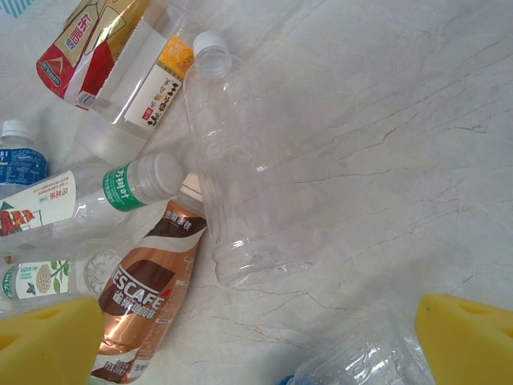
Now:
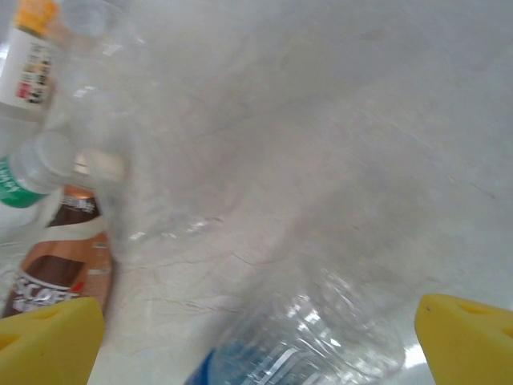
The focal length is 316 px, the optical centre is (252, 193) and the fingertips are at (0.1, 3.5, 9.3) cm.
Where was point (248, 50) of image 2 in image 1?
[353, 117]
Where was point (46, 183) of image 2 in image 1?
[153, 196]
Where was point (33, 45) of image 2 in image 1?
[165, 79]
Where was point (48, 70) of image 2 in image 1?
[169, 99]
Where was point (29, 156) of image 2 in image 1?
[145, 170]
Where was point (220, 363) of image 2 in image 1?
out of view
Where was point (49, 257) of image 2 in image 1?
[147, 262]
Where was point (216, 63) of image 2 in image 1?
[322, 123]
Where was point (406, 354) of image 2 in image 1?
out of view
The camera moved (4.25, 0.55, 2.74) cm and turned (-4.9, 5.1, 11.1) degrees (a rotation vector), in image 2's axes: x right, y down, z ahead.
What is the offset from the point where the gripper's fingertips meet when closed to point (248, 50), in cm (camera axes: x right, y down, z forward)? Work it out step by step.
In image 1: (353, 117)
Lens distortion: small
With the camera's turn undone = (353, 117) rotated by (4.9, -5.1, -11.1) degrees = (306, 74)
Shift in x = 306 − 248 = 58 px
Pixels from centre = 306 − 252 = 54 px
Depth = (focal length × move right − pixels from centre × move ahead) / shift = (316 × 4.25 − 54 × 2.74) / 58 = (1343 − 147.96) / 58 = 1195.04 / 58 = 20.6 cm
Right of the camera = (x − centre x) × depth / focal length = (248 − 252) × 20.6 / 316 = -0.3 cm
Down from the camera = (y − centre y) × depth / focal length = (50 − 193) × 20.6 / 316 = -9.3 cm
From the fingertips = (right, down, depth) − fingertips = (-0.3, -9.3, 20.6) − (0.1, 3.5, 9.3) = (-0.4, -12.8, 11.3) cm
Between the fingers? no
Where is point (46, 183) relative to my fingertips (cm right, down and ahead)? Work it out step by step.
In image 1: (153, 196)
Lens distortion: small
With the camera's turn undone = (153, 196) rotated by (4.9, -5.1, -11.1) degrees = (121, 191)
Shift in x = 121 − 46 = 75 px
Pixels from centre = 121 − 252 = -131 px
Depth = (focal length × move right − pixels from centre × move ahead) / shift = (316 × 4.25 − (-131) × 2.74) / 75 = (1343 − (-358.94)) / 75 = 1701.94 / 75 = 22.7 cm
Right of the camera ≈ -15.0 cm
Down from the camera ≈ -0.7 cm
From the fingertips = (right, down, depth) − fingertips = (-15.0, -0.7, 22.7) − (0.1, 3.5, 9.3) = (-15.1, -4.2, 13.4) cm
Between the fingers? no
